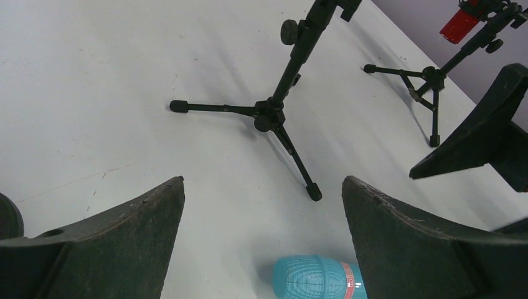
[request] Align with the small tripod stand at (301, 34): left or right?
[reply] right
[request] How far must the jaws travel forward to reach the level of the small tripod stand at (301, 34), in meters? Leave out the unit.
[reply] 0.160
